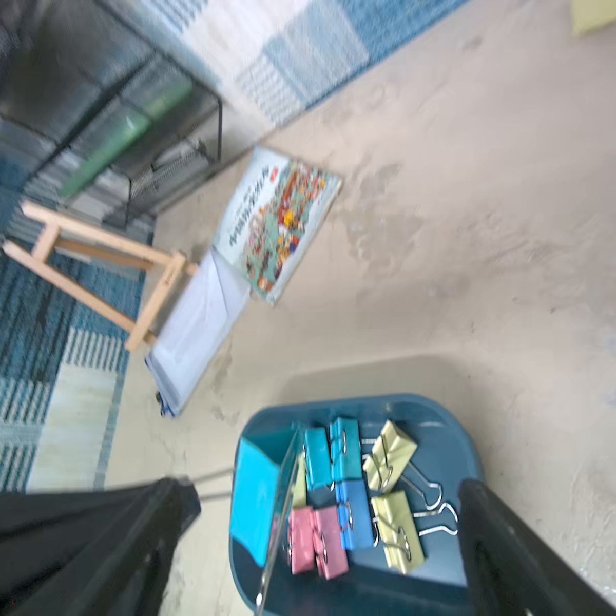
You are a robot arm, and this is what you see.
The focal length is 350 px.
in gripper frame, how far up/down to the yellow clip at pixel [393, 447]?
0.160 meters down
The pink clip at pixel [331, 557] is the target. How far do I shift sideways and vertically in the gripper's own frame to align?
0.012 meters right, 0.255 meters down
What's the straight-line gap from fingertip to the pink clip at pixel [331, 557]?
0.286 meters
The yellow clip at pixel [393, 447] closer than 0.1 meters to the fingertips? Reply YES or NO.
NO
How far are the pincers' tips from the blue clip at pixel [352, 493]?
0.263 meters
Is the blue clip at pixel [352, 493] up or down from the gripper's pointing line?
down
